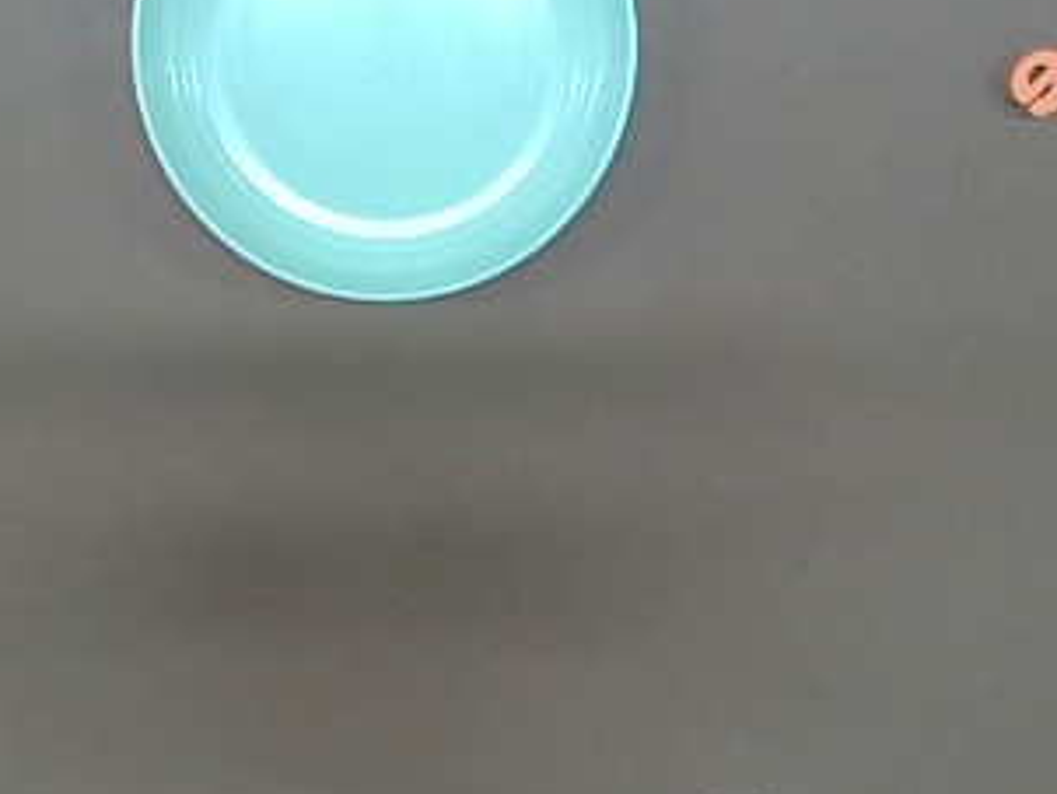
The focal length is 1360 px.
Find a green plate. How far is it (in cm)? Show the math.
Pixel: (383, 12)
Edge pixels: (134, 43), (635, 43)
Size in pixels = 635 - 134 = 501 px
Actual size ~ 19.5 cm
Depth = focal length * actual size / size in pixels = 1360 * 19.5 / 501 = 52.9 cm
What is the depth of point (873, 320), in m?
0.57
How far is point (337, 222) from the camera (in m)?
0.56
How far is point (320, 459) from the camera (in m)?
0.58
